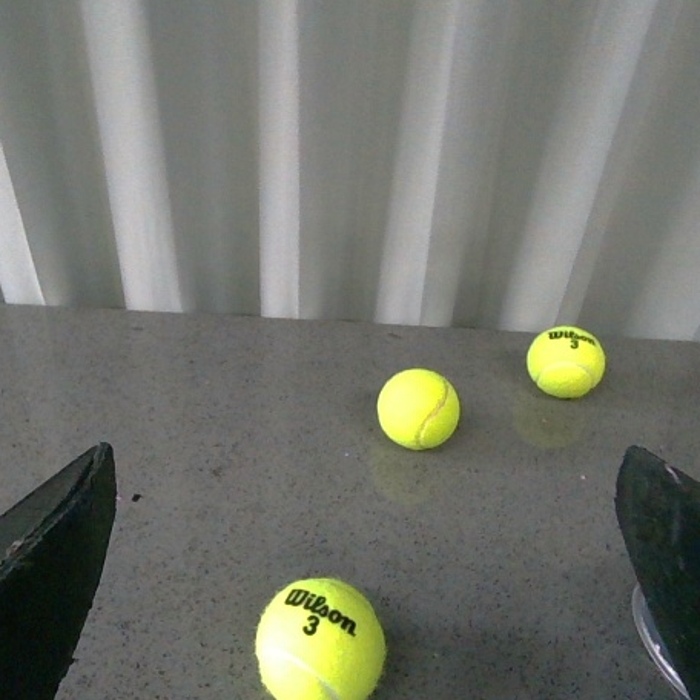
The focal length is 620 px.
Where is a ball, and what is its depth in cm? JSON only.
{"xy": [321, 648], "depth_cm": 29.8}
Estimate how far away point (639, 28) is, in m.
0.515
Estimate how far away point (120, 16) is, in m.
0.533
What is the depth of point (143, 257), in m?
0.668
